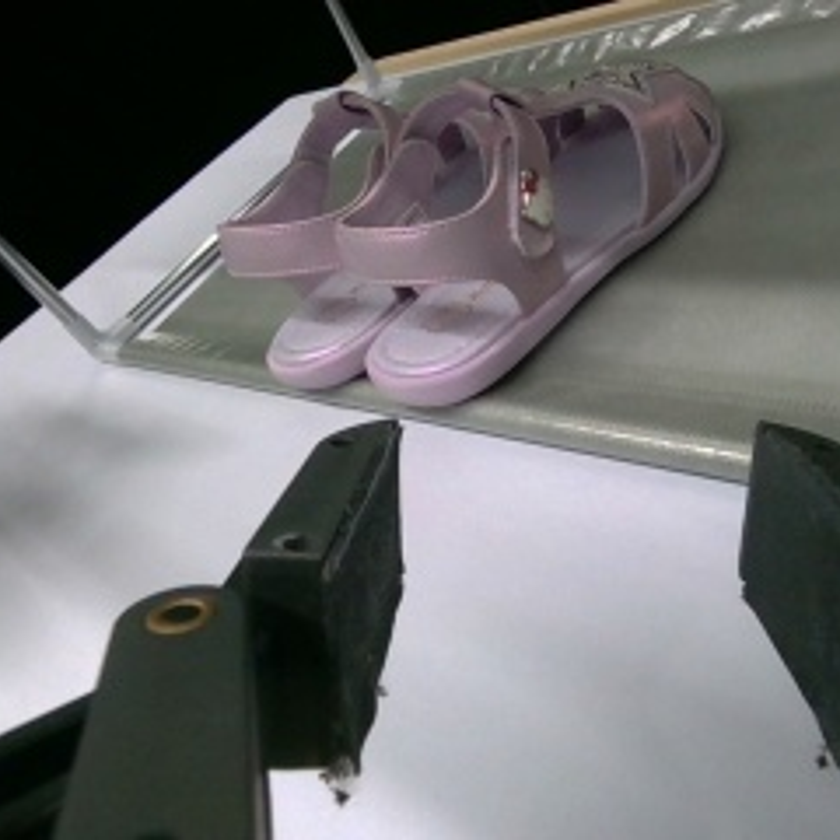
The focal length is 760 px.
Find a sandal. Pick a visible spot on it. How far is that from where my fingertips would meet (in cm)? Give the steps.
Where the fingertips would meet: at (559, 479), depth ≈ 11.2 cm
Sandal: at (596, 152), depth ≈ 30.2 cm
Forward = object depth - fingertip depth = 30.2 - 11.2 = 19.0 cm
Right of the fingertips ≈ 3.0 cm
Down from the fingertips ≈ -11.6 cm
Straight-line distance = √(forward² + right² + down²) = √(19.0² + 3.0² + (-11.6)²) = 22.5 cm
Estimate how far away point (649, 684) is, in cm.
16.0
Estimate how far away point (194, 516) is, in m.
0.28
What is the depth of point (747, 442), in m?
0.18
